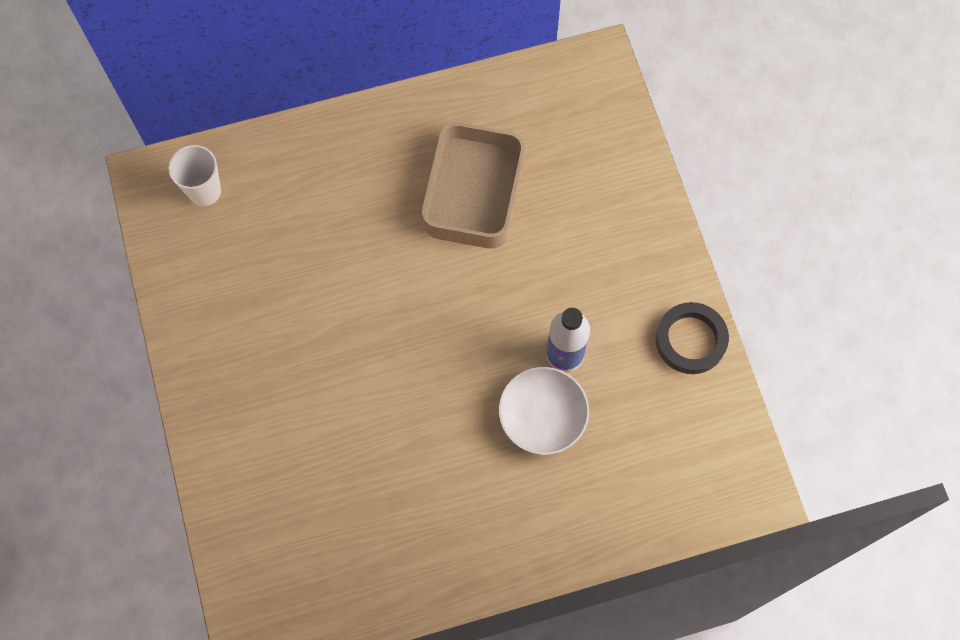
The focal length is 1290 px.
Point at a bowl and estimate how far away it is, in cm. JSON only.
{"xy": [544, 410], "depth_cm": 196.8}
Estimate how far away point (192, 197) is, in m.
2.044
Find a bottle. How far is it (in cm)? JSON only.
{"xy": [567, 340], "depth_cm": 186.5}
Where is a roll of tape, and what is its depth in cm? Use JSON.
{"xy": [705, 317], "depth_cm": 200.0}
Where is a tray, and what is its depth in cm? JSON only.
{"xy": [473, 185], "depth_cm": 209.3}
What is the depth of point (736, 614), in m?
2.393
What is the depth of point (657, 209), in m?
2.081
